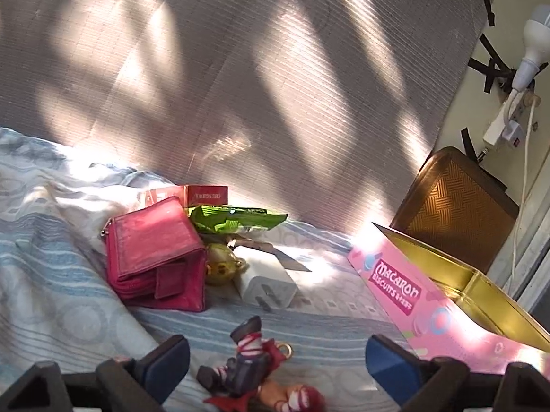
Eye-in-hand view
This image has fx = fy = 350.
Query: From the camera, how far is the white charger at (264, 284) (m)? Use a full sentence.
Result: Seen from the camera, the white charger at (264, 284) lies at a depth of 0.302 m.
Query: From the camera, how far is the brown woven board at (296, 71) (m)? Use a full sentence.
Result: Seen from the camera, the brown woven board at (296, 71) lies at a depth of 0.426 m.
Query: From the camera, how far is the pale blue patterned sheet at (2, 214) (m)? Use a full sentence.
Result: Seen from the camera, the pale blue patterned sheet at (2, 214) lies at a depth of 0.231 m.
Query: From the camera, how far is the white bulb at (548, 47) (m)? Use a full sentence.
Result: Seen from the camera, the white bulb at (548, 47) lies at a depth of 0.361 m.
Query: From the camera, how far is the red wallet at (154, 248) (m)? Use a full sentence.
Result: Seen from the camera, the red wallet at (154, 248) lies at a depth of 0.240 m.
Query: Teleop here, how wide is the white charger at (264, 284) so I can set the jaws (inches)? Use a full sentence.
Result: The true width of the white charger at (264, 284) is 2.1 in.
